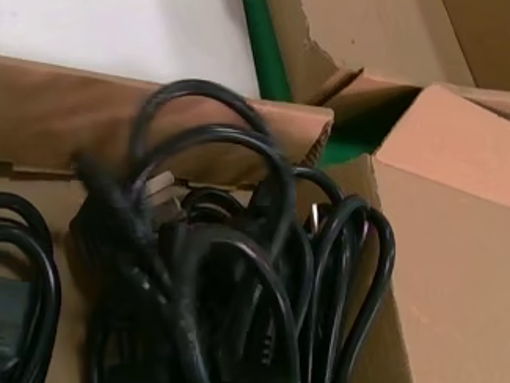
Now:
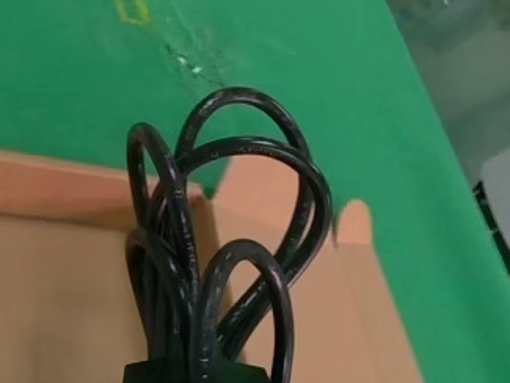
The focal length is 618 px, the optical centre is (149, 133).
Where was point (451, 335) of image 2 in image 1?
out of view
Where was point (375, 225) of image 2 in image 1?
out of view
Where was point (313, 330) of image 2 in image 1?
out of view
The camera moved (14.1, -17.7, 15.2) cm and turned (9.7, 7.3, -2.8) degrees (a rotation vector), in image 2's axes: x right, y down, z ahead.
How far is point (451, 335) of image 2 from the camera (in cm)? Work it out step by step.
Same point in image 1: out of view, so can't triangulate
Depth by eye ~ 52.6 cm
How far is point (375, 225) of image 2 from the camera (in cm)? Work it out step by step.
Same point in image 1: out of view, so can't triangulate
Depth by eye ~ 55.5 cm
